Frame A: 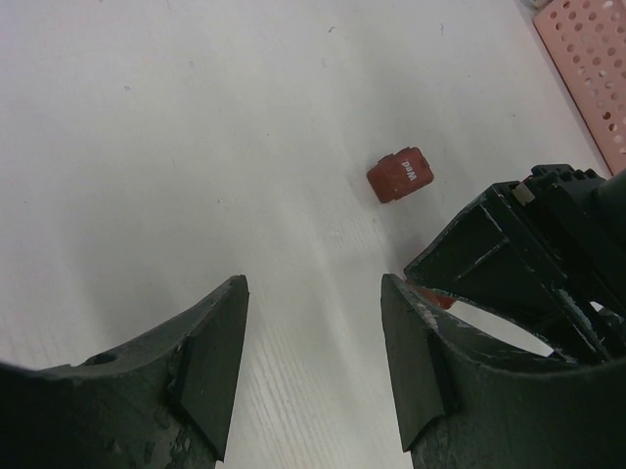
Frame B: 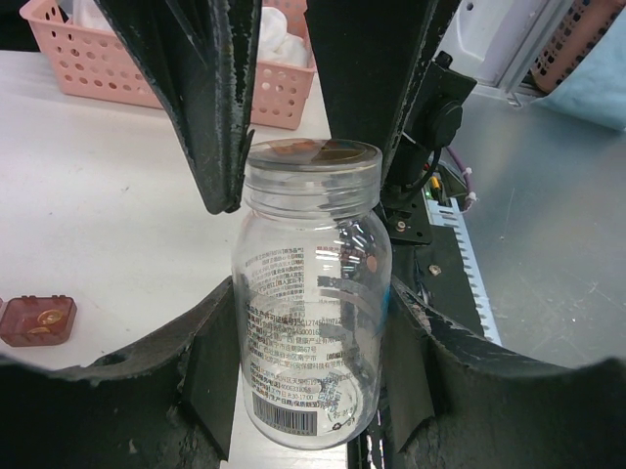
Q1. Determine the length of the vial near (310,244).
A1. 95 millimeters

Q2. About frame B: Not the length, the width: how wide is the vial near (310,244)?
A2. 45 millimeters

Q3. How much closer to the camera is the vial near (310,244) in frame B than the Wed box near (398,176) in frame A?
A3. 157 millimeters

